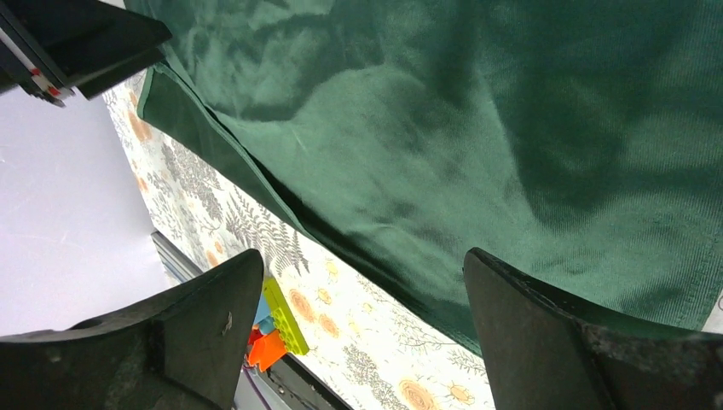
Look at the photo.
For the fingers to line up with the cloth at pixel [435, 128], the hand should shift 1.4 inches right.
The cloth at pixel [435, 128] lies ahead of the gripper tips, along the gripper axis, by 2.5 inches.
